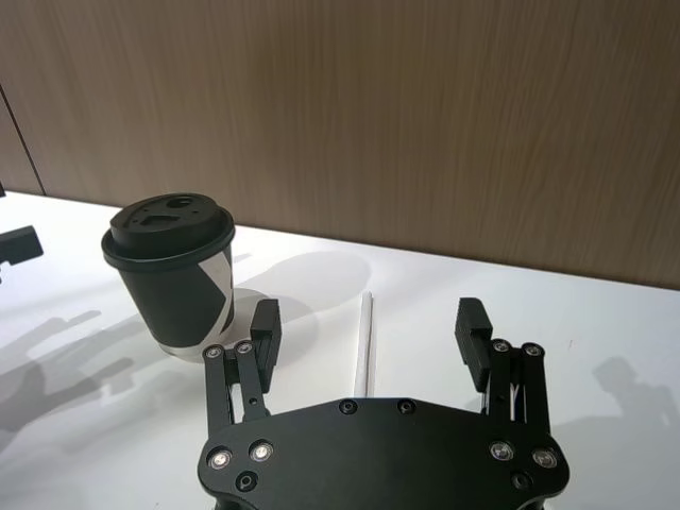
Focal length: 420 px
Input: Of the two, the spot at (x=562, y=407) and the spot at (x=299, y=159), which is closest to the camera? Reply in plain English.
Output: Should be the spot at (x=562, y=407).
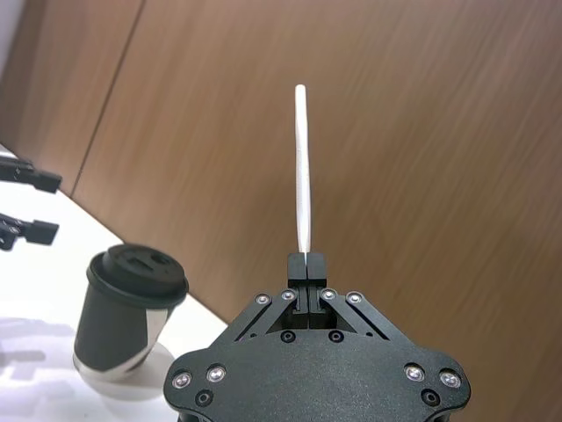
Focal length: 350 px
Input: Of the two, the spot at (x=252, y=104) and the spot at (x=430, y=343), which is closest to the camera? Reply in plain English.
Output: Should be the spot at (x=430, y=343).
